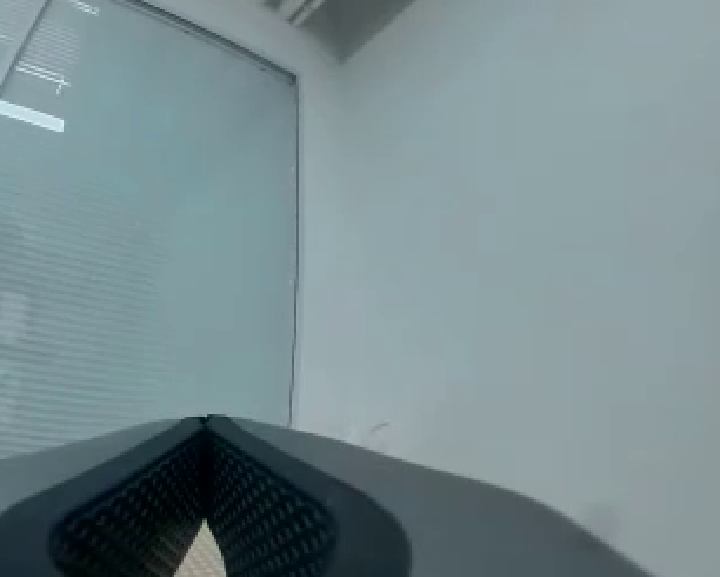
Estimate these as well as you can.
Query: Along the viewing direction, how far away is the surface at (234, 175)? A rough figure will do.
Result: About 44 inches from the camera.
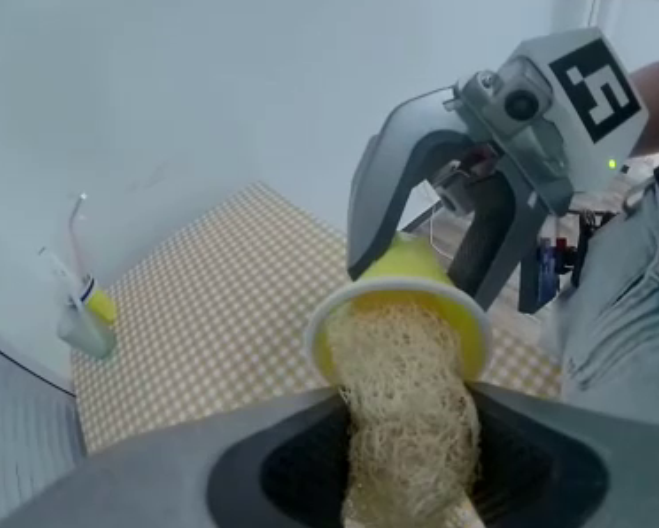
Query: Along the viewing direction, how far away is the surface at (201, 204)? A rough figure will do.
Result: About 28 inches from the camera.
